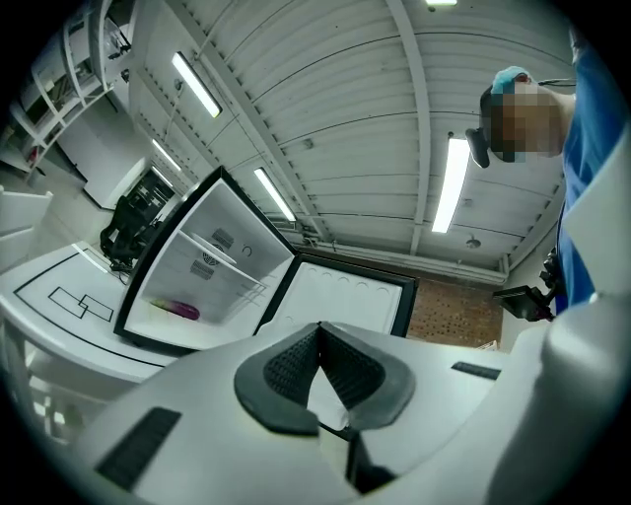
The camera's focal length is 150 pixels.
By my estimate, the spot at pixel (x=240, y=288) is 0.59 m from the camera.
By my estimate, the spot at pixel (x=337, y=267) is 0.48 m from the camera.
By my estimate, the spot at pixel (x=368, y=205) is 2.33 m from the camera.
By my estimate, the spot at pixel (x=331, y=132) is 1.52 m from the camera.
By my estimate, the spot at pixel (x=401, y=230) is 2.44 m from the camera.
By my estimate, the spot at pixel (x=235, y=171) is 2.89 m from the camera.
The depth at the spot at pixel (x=283, y=273) is 0.56 m.
